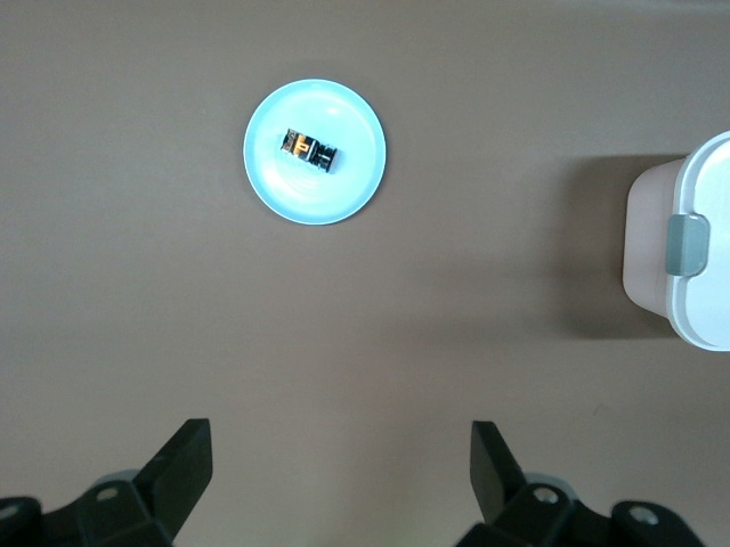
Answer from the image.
distance from the orange switch at (309, 148) to the light blue plate at (325, 196):
0.07 metres
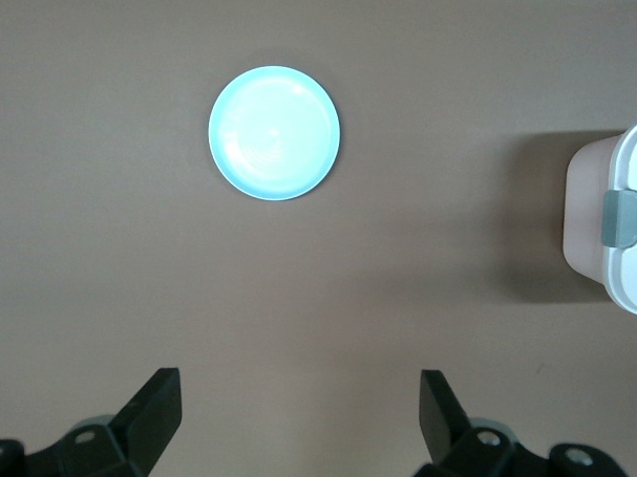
distance from the point at (348, 19) to the blue plate at (273, 133):
0.19 metres
